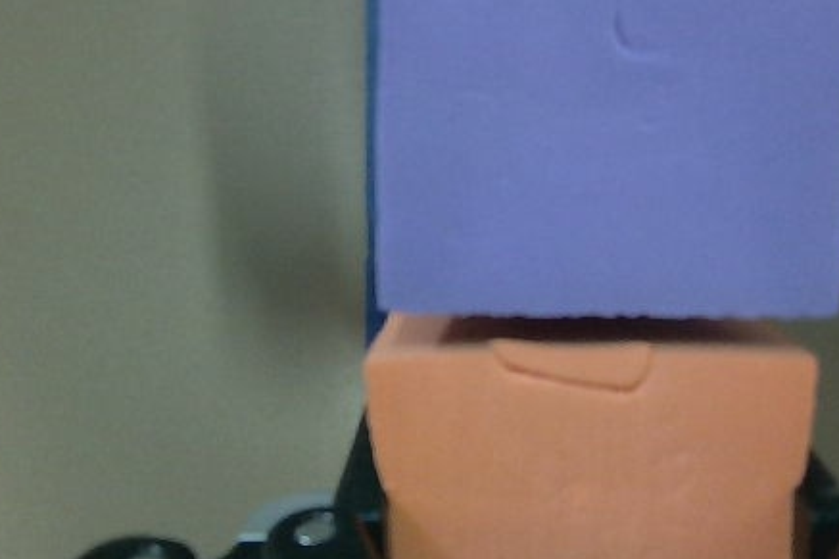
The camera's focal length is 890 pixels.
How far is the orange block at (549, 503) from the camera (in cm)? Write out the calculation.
Actual size ≈ 5.4 cm
Edges: (386, 500), (793, 508)
Size in the image = sqrt((793 - 386)^2 + (508 - 500)^2) = 407 px
Depth = focal length * actual size / size in the image = 890 * 5.4 / 407 = 11.8 cm
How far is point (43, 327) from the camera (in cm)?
17.1
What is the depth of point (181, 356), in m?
0.172
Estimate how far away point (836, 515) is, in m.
0.113
